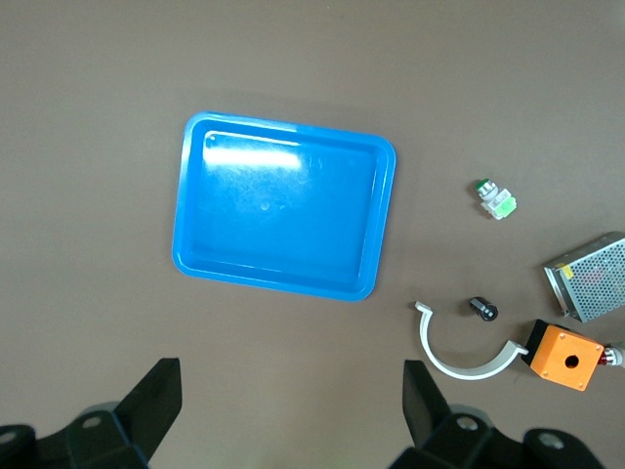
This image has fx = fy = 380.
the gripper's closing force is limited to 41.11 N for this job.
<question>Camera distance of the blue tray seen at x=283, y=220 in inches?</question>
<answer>24.7</answer>
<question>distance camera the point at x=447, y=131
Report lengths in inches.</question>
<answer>23.7</answer>
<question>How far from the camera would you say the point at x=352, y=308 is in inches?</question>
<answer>25.3</answer>
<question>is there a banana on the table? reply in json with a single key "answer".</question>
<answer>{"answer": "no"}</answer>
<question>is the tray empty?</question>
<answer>yes, there's nothing in the tray.</answer>
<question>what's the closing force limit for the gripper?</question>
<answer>the closing force limit is 41.11 N.</answer>
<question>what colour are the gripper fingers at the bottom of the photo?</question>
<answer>the gripper fingers are black.</answer>
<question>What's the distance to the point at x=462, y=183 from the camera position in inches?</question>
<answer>24.0</answer>
